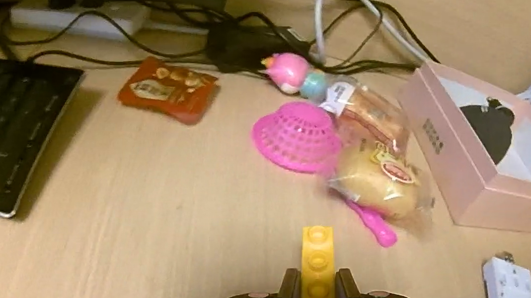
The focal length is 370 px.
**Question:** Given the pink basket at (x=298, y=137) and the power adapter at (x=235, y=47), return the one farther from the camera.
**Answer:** I'd go with the power adapter.

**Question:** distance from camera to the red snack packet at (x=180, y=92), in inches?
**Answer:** 11.8 inches.

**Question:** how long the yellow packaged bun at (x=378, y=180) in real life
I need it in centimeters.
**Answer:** 6.7 centimeters end to end.

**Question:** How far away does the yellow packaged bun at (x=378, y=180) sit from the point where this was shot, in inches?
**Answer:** It's 10.5 inches away.

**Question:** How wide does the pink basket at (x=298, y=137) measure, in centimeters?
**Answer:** That'd be about 6.4 centimeters.

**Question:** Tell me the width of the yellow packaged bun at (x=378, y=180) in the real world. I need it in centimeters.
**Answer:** Looks like 4.5 centimeters.

